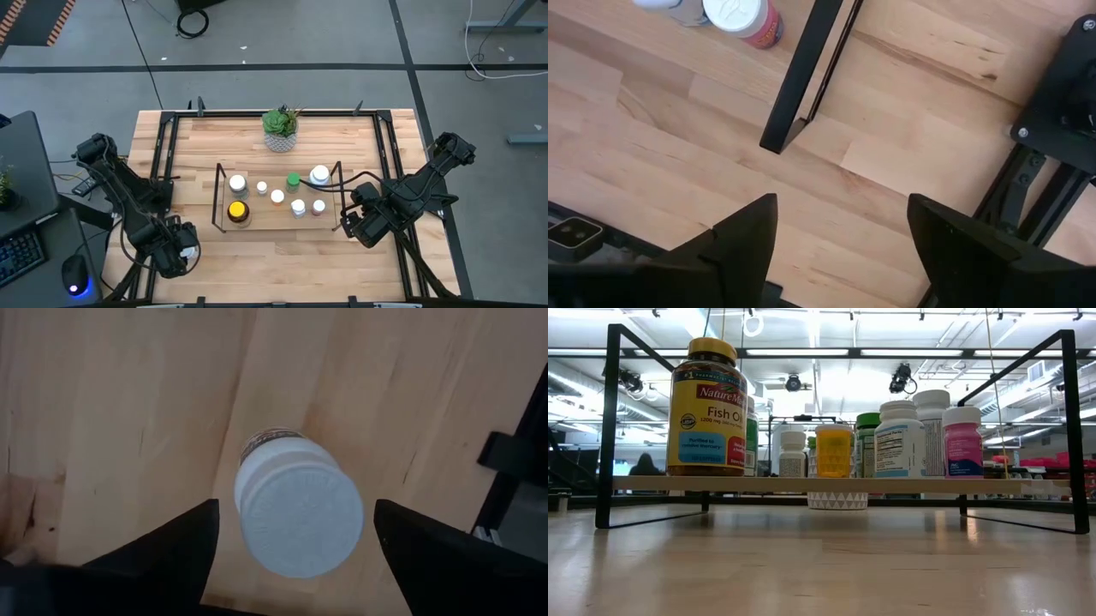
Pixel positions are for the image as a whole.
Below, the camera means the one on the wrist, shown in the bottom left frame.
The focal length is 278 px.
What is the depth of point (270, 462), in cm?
10.4
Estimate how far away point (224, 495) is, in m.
0.192
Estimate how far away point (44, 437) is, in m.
0.171
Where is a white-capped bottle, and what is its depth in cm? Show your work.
Location: (297, 512)
Endpoints: (239, 516), (355, 487)
Size in the image = √((355 - 239)² + (516 - 487)²) = 120 px
True size ≈ 4.1 cm
Distance from the camera = focal length · true size / size in the image = 278 · 4.1 / 120 = 9.5 cm
